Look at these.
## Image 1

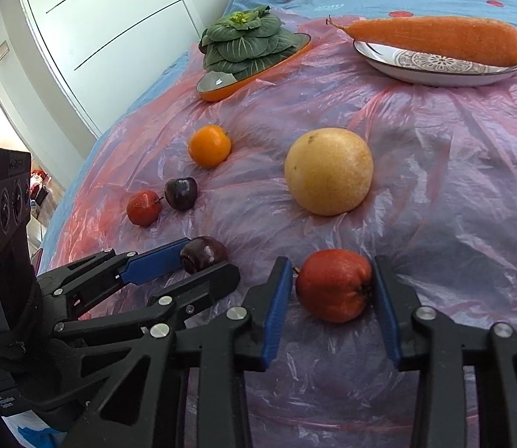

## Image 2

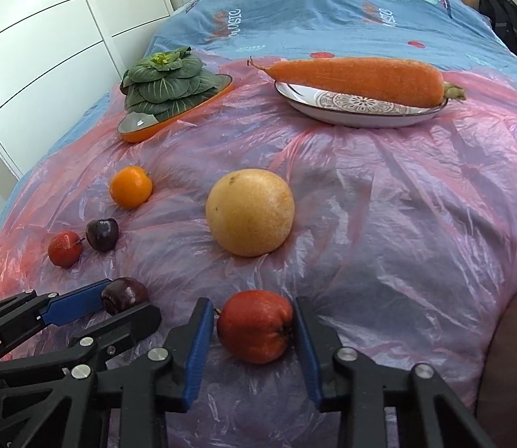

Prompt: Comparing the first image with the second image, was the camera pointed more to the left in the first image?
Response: yes

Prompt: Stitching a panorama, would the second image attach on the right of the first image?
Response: yes

